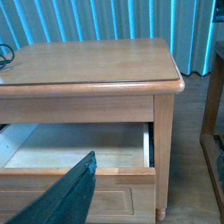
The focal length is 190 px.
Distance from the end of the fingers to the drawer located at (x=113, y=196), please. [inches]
Distance is 9.3 in.
